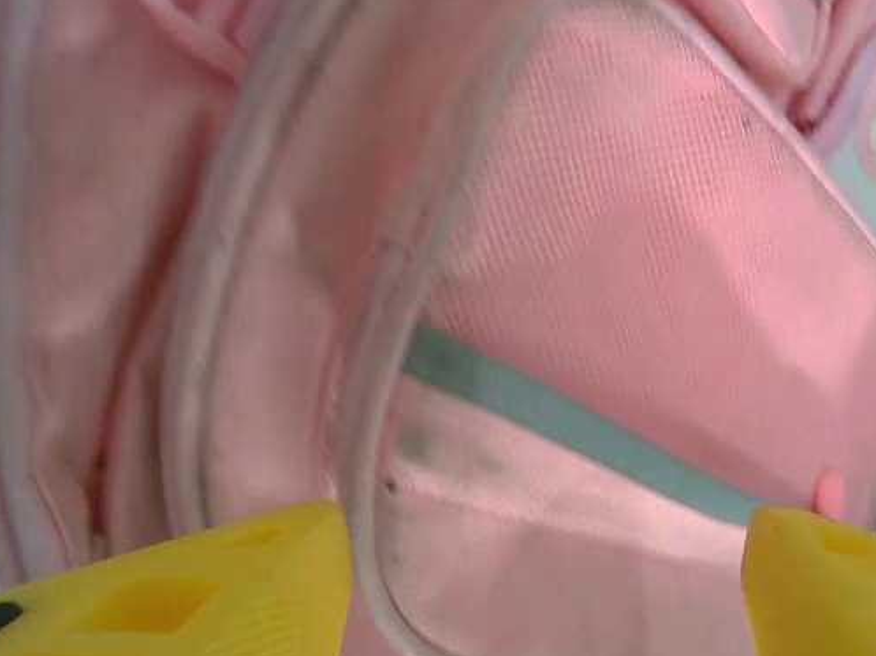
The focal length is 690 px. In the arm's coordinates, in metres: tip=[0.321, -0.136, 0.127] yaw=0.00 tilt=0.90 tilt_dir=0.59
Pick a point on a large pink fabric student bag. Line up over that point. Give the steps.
Large pink fabric student bag: pixel (649, 259)
Spot straight below the gripper: (397, 483)
Error right in the image ≈ 0.064 m
Error up in the image ≈ 0.041 m
Image right, in the arm's axes = (cos(yaw), sin(yaw)) = (cos(0.00), sin(0.00)) = (1.000, 0.000)
Image up, in the arm's axes = (-sin(yaw), cos(yaw)) = (0.000, 1.000)
Move = error right × image right + error up × image up = 0.064 × (1.000, 0.000) + 0.041 × (0.000, 1.000) = (0.064, 0.041) m
Target = tip + move = (0.321, -0.136) + (0.064, 0.041) = (0.385, -0.095) m
Length of the move = √(0.064² + 0.041²) = 0.076 m
Already lined up (within 0.02 m)? 0.076 ≥ 0.02, so no
